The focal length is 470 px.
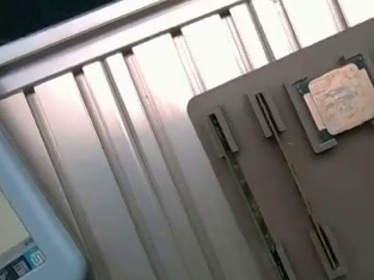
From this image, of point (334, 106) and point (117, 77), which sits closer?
point (334, 106)

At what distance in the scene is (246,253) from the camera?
35.4 centimetres

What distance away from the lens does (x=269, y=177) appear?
34.5cm

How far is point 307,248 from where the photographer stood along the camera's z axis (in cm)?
34.0

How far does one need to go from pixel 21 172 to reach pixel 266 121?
6.85 inches

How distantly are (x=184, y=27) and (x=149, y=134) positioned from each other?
86mm

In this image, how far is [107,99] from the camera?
0.371m

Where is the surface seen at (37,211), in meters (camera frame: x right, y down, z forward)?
(-0.100, 0.049, 0.341)

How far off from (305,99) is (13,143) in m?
0.211

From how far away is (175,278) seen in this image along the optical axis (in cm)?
36.1

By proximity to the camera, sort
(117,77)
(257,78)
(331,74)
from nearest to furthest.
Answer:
(331,74)
(257,78)
(117,77)

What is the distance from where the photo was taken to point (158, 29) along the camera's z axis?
0.365 meters

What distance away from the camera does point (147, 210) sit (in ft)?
1.197

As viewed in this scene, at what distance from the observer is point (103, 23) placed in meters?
0.370

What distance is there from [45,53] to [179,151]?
12.7cm

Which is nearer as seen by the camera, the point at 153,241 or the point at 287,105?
the point at 287,105

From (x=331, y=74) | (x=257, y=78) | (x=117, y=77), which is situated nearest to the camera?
(x=331, y=74)

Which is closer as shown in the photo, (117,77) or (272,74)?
(272,74)

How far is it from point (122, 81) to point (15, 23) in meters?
0.980

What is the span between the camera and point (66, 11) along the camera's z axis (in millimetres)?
1215

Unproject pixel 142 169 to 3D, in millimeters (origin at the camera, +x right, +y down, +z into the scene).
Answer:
(-32, 23, 366)

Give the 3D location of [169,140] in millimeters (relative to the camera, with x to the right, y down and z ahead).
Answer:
(-12, 0, 362)

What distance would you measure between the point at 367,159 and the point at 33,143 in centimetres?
25.1
